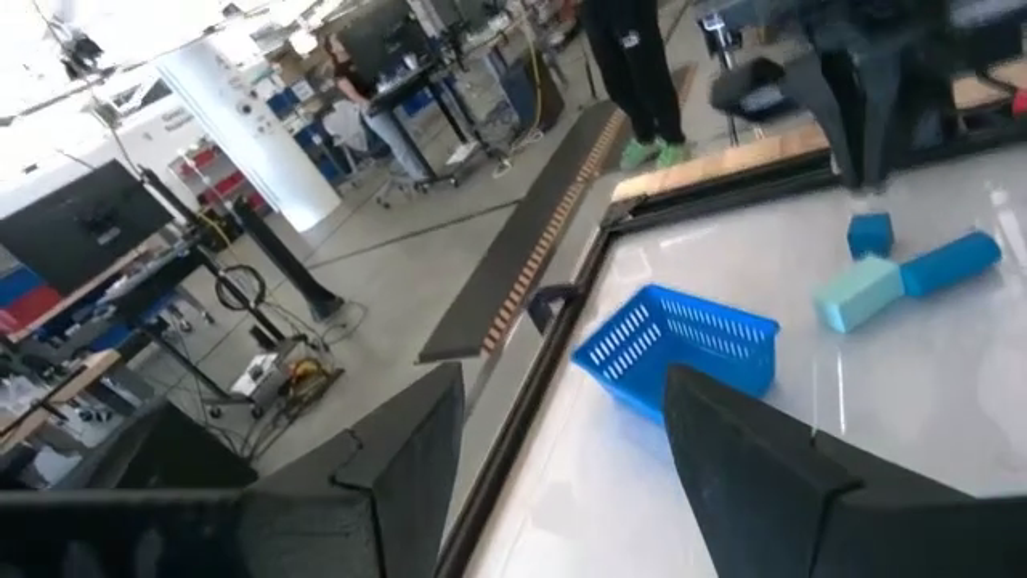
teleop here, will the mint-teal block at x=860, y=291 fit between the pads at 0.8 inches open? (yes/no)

No.

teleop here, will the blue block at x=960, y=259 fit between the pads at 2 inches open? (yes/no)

Yes.

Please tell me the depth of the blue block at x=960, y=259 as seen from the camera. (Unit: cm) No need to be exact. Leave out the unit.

40

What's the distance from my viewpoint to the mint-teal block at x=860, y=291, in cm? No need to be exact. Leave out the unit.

42

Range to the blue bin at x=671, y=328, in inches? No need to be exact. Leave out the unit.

20

